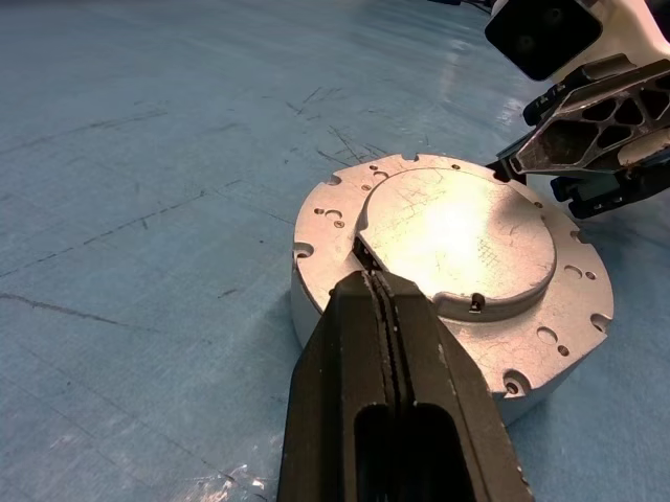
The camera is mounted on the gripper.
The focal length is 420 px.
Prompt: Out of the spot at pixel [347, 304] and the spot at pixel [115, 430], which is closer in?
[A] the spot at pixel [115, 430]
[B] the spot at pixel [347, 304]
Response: [B] the spot at pixel [347, 304]

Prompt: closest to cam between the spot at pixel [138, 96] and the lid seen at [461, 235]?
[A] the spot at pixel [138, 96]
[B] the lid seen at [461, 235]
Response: [B] the lid seen at [461, 235]

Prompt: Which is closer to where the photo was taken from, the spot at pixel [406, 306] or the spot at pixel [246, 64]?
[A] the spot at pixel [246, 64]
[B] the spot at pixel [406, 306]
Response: [B] the spot at pixel [406, 306]

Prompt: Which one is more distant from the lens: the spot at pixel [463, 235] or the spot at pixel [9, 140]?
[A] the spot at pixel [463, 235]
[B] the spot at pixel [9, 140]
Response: [B] the spot at pixel [9, 140]

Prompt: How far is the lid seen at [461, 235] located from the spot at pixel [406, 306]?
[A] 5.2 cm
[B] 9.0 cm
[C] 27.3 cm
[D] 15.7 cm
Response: [A] 5.2 cm

